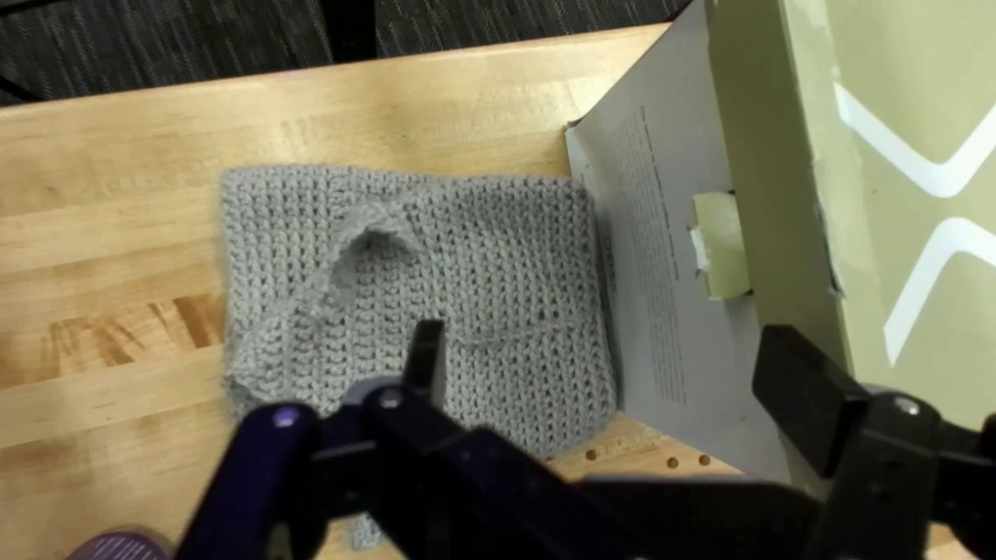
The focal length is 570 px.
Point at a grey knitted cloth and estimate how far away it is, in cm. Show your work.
Pixel: (467, 295)
Endpoints: (228, 301), (604, 320)
Span in pixels = sqrt((604 - 228)^2 + (320 - 301)^2) = 376 px
Physical span: about 18.2 cm
Depth = focal length * physical span / span in pixels = 570 * 18.2 / 376 = 27.6 cm
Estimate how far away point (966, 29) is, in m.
0.172
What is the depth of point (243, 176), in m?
0.268
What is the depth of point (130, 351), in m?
0.277
